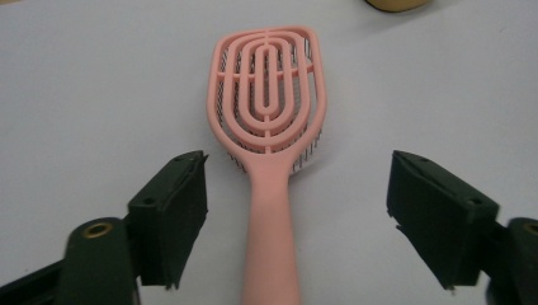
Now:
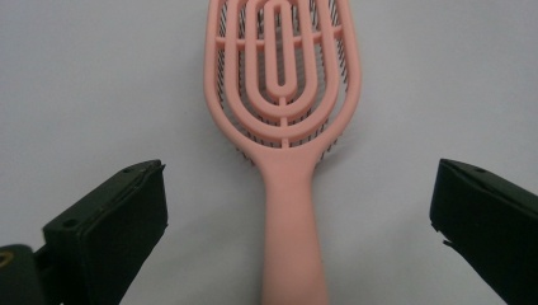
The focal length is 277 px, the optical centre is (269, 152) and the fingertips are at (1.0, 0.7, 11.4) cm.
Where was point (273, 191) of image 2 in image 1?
[258, 187]
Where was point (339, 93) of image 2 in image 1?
[311, 113]
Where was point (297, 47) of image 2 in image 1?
[279, 79]
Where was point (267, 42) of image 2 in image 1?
[256, 76]
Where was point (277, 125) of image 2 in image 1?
[262, 136]
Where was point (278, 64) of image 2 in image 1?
[264, 92]
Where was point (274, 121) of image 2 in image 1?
[260, 133]
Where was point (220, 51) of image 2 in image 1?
[220, 82]
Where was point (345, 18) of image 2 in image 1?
[315, 57]
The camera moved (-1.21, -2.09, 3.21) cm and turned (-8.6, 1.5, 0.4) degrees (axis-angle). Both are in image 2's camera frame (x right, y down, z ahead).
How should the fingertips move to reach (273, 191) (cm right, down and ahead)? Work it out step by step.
Same point in image 1: (258, 187)
Lens distortion: small
With the camera's turn undone = (258, 187) rotated by (8.6, -1.5, -0.4) degrees = (251, 145)
Disparity in y = 145 - 191 = -46 px
Pixels from centre = 145 - 152 = -7 px
Depth = (focal length * move down - pixels from centre * move ahead) / disparity = (277 * (-2.09) - (-7) * 3.21) / (-46) = (-578.93 - (-22.47)) / (-46) = -556.46 / (-46) = 12.1 cm
Right of the camera = (x - centre x) * depth / focal length = (273 - 269) * 12.1 / 277 = 0.2 cm
Down from the camera = (y - centre y) * depth / focal length = (191 - 152) * 12.1 / 277 = 1.7 cm
Offset = (right, down, depth) - fingertips = (0.2, 1.7, 12.1) - (1.0, 0.7, 11.4) = (-0.8, 1.0, 0.7) cm
Is that point where the fingertips would close? maybe
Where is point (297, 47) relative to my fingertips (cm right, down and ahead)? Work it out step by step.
Same point in image 1: (279, 79)
Lens distortion: small
With the camera's turn undone = (279, 79) rotated by (8.6, -1.5, -0.4) degrees = (271, 32)
Disparity in x = 271 - 297 = -26 px
Pixels from centre = 271 - 269 = 2 px
Depth = (focal length * move right - pixels from centre * move ahead) / disparity = (277 * (-1.21) - 2 * 3.21) / (-26) = (-335.17 - 6.42) / (-26) = -341.59 / (-26) = 13.1 cm
Right of the camera = (x - centre x) * depth / focal length = (297 - 269) * 13.1 / 277 = 1.3 cm
Down from the camera = (y - centre y) * depth / focal length = (47 - 152) * 13.1 / 277 = -5.0 cm
Offset = (right, down, depth) - fingertips = (1.3, -5.0, 13.1) - (1.0, 0.7, 11.4) = (0.3, -5.7, 1.7) cm
Is that point where the fingertips would close? no
